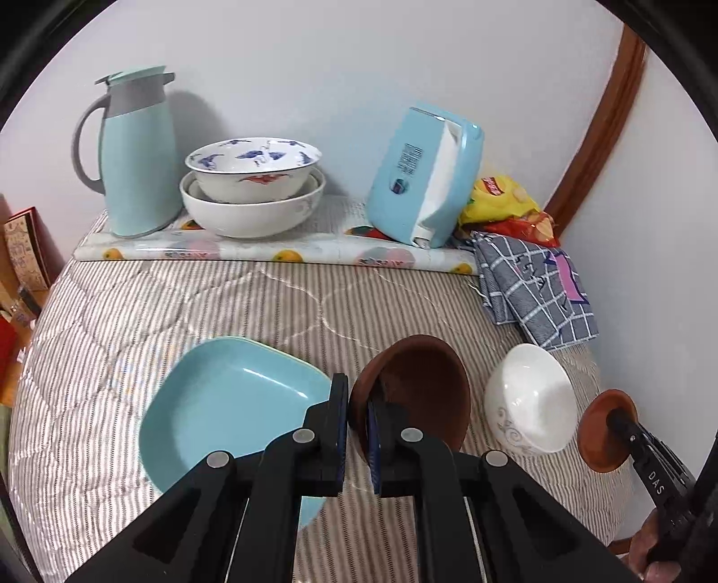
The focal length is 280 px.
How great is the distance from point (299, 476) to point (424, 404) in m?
0.080

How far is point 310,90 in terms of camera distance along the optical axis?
0.313 meters

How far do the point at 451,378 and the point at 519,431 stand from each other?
135mm

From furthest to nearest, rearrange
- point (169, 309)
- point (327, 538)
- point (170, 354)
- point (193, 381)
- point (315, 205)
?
point (315, 205)
point (169, 309)
point (170, 354)
point (193, 381)
point (327, 538)

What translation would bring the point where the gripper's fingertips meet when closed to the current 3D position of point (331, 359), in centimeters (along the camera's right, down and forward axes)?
(-2.2, 1.1, 13.2)

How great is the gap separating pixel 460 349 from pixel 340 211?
280 millimetres

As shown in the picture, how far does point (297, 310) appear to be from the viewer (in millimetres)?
288

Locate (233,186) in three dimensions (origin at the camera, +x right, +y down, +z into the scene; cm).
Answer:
(-13.0, -13.5, 25.4)

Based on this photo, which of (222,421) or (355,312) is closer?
(222,421)

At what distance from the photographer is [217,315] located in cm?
26.1

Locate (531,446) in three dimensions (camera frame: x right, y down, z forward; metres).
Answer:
(0.156, 0.118, 0.184)

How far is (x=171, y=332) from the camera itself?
23.5 cm

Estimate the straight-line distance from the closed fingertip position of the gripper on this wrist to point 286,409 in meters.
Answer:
0.107

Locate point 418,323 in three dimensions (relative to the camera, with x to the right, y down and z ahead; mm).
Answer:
(75, 13, 316)

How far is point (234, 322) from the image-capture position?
0.261 m

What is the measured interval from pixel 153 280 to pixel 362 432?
30.3cm

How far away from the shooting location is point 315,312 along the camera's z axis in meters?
0.292

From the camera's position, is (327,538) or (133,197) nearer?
(327,538)

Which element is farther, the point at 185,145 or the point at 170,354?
the point at 185,145

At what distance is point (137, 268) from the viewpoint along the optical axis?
26.7cm

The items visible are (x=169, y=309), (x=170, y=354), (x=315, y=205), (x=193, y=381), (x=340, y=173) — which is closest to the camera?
(x=193, y=381)

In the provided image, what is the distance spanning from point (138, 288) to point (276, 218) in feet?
0.614

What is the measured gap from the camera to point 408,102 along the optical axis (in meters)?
0.349

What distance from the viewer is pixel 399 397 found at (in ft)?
0.426

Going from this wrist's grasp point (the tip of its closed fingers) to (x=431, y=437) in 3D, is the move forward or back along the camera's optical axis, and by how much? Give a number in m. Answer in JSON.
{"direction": "back", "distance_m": 0.055}

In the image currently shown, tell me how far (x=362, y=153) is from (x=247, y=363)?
1.265ft

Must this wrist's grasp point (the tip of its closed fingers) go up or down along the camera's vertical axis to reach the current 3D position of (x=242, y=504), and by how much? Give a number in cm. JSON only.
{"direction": "down", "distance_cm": 2.2}
